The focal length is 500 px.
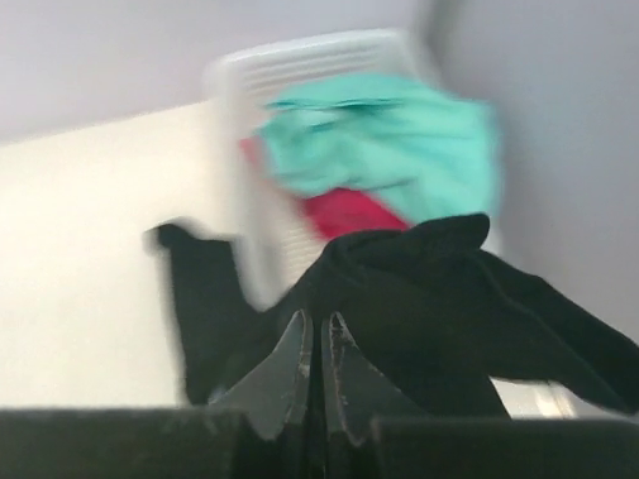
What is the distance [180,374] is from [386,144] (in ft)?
1.132

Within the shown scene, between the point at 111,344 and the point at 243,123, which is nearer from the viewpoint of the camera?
the point at 111,344

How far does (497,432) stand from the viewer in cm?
3.2

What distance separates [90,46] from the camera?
590mm

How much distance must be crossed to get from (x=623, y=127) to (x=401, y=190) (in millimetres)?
212

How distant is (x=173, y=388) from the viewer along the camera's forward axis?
546 mm

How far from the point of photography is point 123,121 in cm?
70.1

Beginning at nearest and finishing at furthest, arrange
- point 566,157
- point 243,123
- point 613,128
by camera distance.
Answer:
point 613,128
point 566,157
point 243,123

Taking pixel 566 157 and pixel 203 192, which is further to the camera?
pixel 203 192

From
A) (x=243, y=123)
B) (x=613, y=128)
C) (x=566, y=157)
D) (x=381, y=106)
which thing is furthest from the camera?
(x=243, y=123)

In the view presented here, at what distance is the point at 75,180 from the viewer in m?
0.659

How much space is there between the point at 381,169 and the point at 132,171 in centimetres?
34.5

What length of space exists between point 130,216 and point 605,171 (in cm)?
54.0

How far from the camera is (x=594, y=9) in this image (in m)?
0.427

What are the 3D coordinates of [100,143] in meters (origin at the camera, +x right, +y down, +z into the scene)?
(-0.301, -0.132, 0.684)

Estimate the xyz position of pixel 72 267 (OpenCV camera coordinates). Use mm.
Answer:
(-305, 35, 606)

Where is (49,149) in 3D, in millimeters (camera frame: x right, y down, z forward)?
(-369, -123, 678)

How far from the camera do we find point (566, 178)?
19.97 inches

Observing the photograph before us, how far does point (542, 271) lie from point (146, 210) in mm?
499

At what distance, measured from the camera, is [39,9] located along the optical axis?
20.98 inches

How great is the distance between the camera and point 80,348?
0.564 meters

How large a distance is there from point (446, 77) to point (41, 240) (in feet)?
1.918
